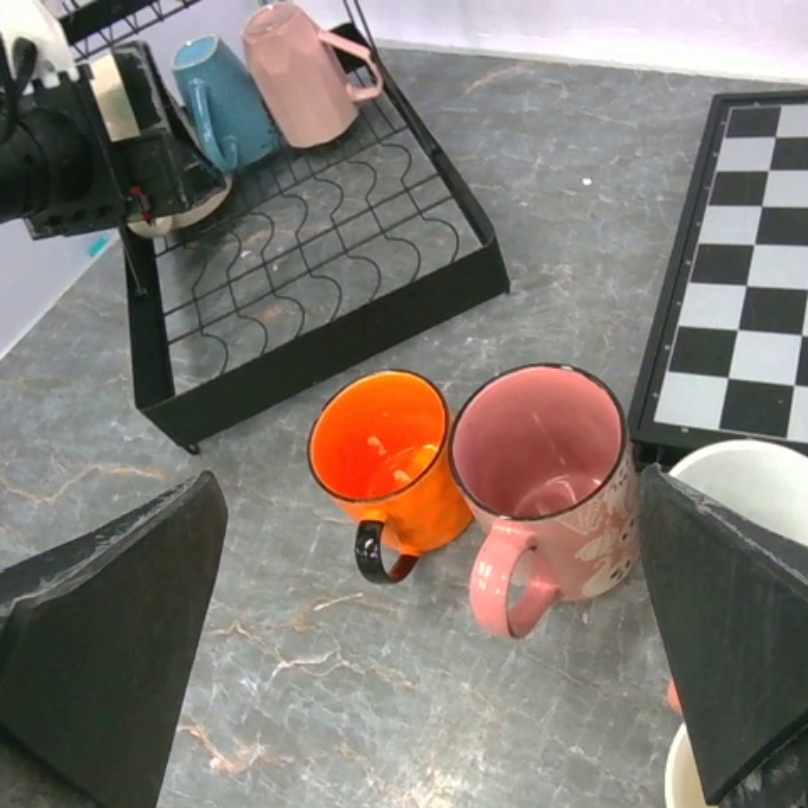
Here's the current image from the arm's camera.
If the camera panned left, would the coral-patterned cup at column 541, row 458's distance from the centre of the view grow?
Yes.
Relative to the coral-patterned cup at column 541, row 458, which way, left or right in the camera view, is the gripper's sideways misalignment?
Left.
Which way should I slide the crop box to centre the checkerboard at column 798, row 329, left or right?
Right.
Nudging the checkerboard at column 798, row 329 so it sits further from the image's vertical centre line means moving it which way, right or left?
Right.
